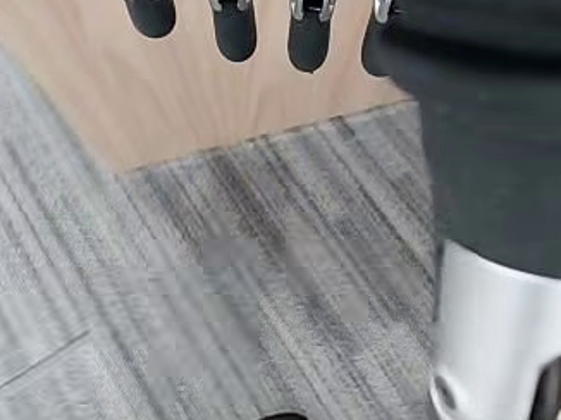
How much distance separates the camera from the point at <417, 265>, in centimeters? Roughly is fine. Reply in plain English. The distance between the lens and the point at <417, 265> is 64 cm.
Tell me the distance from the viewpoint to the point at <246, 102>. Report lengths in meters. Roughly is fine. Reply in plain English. The z-distance from the camera to the point at <246, 102> is 0.55 m.
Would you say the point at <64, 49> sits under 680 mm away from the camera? yes
